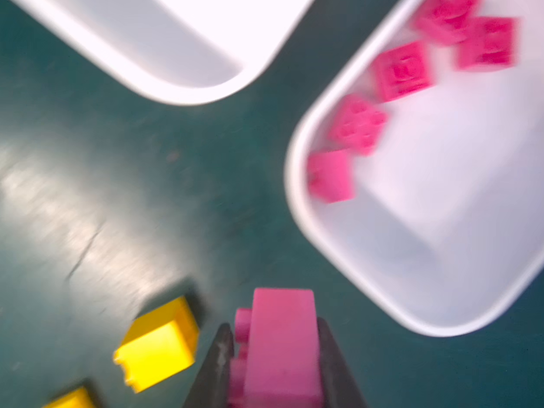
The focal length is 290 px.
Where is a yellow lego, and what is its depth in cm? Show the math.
Position in the image: (157, 349)
Edge pixels: (142, 316), (172, 374)
Apparent span = √((172 − 142)² + (374 − 316)²) = 65 px
Real span ≈ 4.2 cm
Depth = focal length × real span ÷ apparent span = 290 × 4.2 ÷ 65 = 18.7 cm
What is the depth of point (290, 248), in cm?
22.8
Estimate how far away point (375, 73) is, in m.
0.206
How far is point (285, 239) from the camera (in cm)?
22.7
